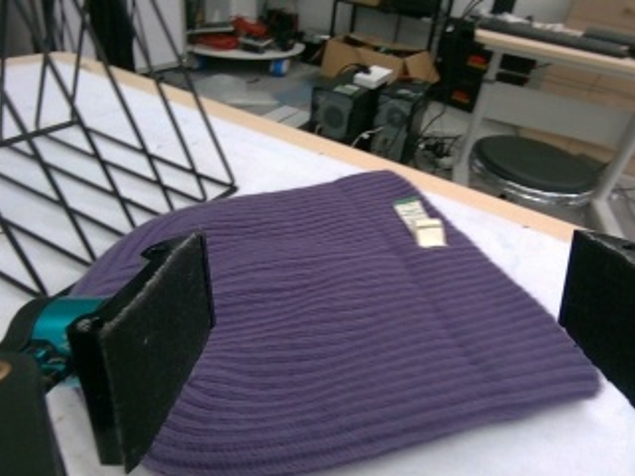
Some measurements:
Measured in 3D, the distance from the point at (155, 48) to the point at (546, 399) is 2699 mm.
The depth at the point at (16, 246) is 221 mm.
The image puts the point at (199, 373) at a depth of 192 mm.
